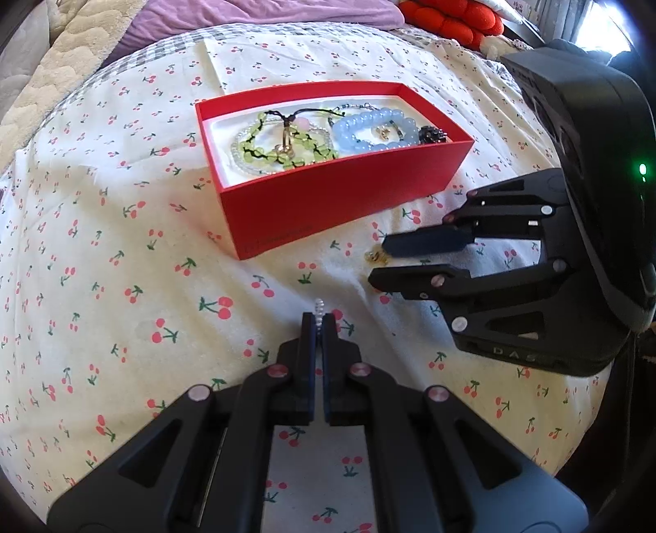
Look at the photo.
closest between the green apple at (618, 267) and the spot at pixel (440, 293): Can't see any green apple.
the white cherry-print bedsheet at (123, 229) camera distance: 5.1 inches.
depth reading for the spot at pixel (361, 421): 2.6 inches.
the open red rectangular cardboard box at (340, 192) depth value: 5.2 inches.
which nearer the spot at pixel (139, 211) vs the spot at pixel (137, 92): The spot at pixel (139, 211).
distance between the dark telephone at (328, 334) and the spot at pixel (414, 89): Dark telephone not visible.
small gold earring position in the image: (376, 256)
